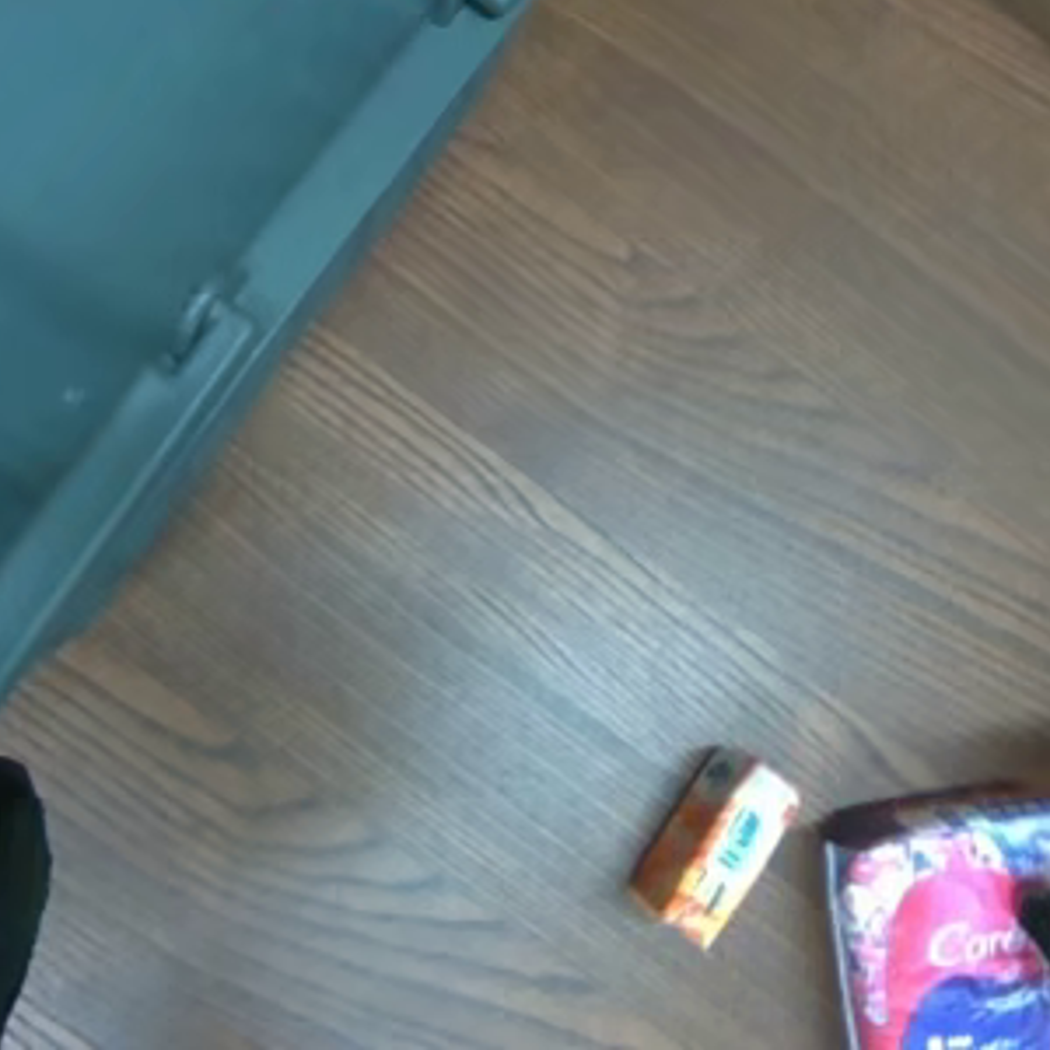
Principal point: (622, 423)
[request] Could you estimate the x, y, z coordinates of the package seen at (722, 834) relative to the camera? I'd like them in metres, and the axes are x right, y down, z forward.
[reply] [0.041, 0.168, 0.465]
